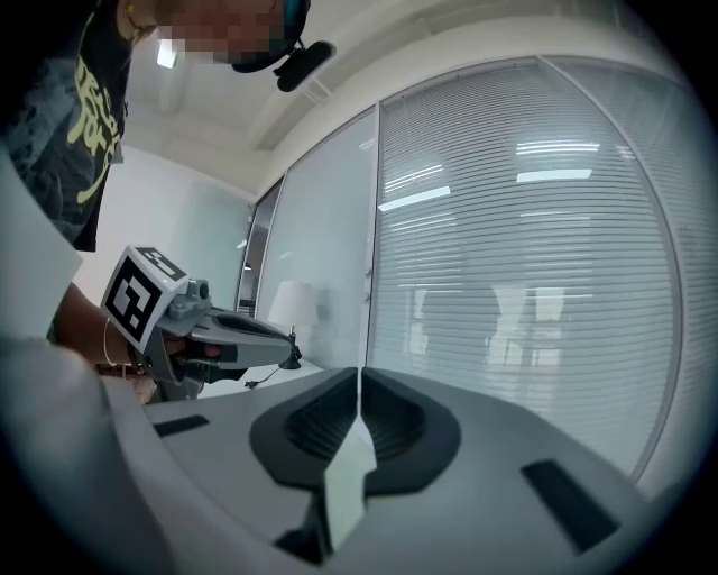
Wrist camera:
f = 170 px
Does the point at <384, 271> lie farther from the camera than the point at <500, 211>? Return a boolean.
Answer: True
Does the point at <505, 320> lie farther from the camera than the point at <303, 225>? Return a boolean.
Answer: False
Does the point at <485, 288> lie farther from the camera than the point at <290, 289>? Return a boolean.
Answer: False
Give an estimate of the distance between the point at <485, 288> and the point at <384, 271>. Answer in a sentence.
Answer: They're about 0.297 m apart.
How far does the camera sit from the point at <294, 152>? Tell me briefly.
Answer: Around 1.259 m.
